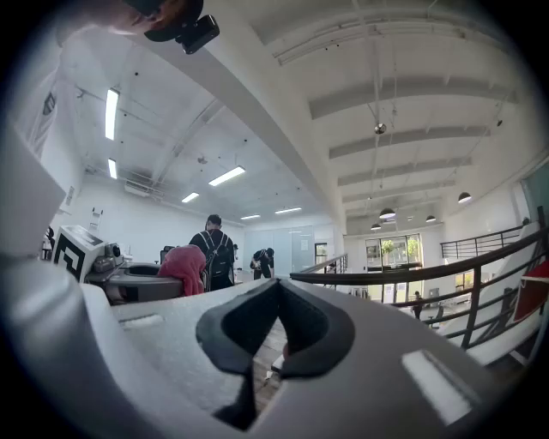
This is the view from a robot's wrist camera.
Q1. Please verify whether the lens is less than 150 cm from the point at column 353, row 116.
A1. Nope

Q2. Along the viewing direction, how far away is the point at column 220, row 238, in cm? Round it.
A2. About 123 cm

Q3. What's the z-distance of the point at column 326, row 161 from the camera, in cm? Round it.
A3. About 320 cm

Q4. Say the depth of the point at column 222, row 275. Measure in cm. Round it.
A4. About 113 cm

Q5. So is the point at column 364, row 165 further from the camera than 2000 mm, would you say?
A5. Yep

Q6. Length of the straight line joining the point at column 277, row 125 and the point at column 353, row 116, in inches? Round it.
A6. About 91 in

